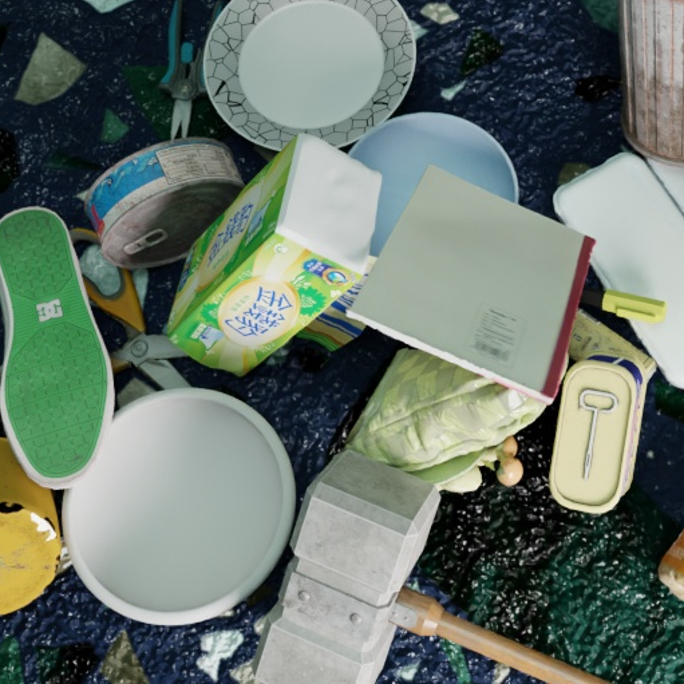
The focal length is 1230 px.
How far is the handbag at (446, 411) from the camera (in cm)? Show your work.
Edge pixels: (370, 397), (510, 456)
True span ≈ 11.5 cm
Apparent span = √((510 − 370)² + (456 − 397)²) = 152 px
Depth = focal length × true span / apparent span = 1230 × 11.5 / 152 = 93.1 cm
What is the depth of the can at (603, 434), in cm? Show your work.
Edge pixels: (608, 356), (586, 513)
True span ≈ 12.1 cm
Apparent span = √((608 − 586)² + (513 − 356)²) = 159 px
Depth = focal length × true span / apparent span = 1230 × 12.1 / 159 = 93.6 cm
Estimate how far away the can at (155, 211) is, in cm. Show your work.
Edge pixels: (95, 231), (240, 173)
True span ≈ 12.9 cm
Apparent span = √((240 − 95)² + (231 − 173)²) = 156 px
Depth = focal length × true span / apparent span = 1230 × 12.9 / 156 = 101.7 cm
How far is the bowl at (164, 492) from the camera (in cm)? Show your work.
Edge pixels: (178, 389), (178, 626)
True span ≈ 18.4 cm
Apparent span = 626 − 389 = 237 px
Depth = focal length × true span / apparent span = 1230 × 18.4 / 237 = 95.5 cm
